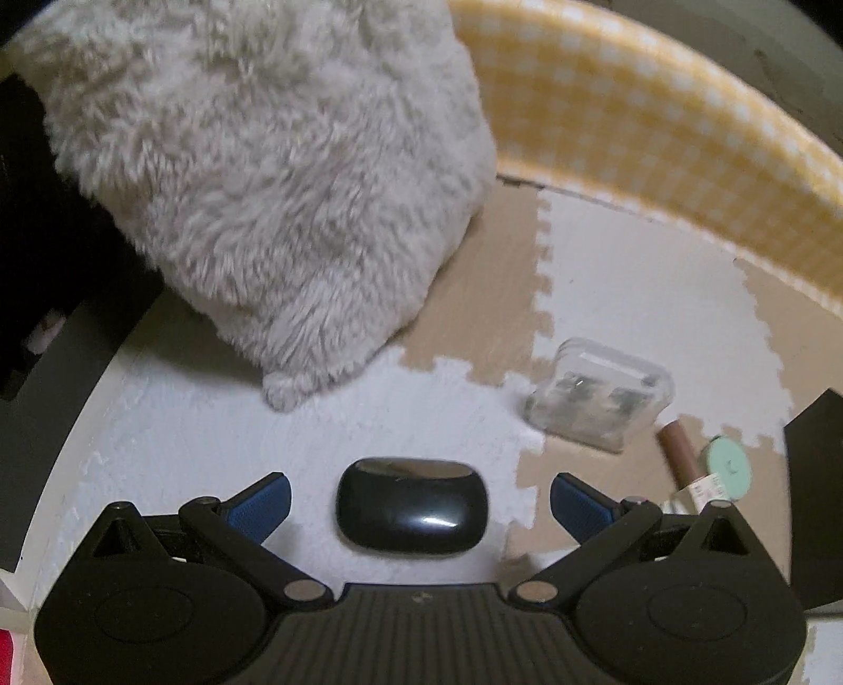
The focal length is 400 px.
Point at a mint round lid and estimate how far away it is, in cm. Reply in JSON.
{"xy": [730, 467], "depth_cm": 21.9}
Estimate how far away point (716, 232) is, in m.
0.384
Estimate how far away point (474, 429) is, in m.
0.242
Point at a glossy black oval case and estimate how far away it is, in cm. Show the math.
Pixel: (411, 514)
Endpoints: (335, 502), (488, 510)
Size in the image = √((488 - 335)² + (510 - 502)²) = 153 px
Real size ≈ 7.8 cm
Distance = focal length × real size / size in the image = 400 × 7.8 / 153 = 20.4 cm
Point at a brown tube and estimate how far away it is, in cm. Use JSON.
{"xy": [680, 453], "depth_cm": 22.2}
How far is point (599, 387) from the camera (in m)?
0.201
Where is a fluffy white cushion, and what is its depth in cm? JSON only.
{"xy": [274, 174], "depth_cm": 14.9}
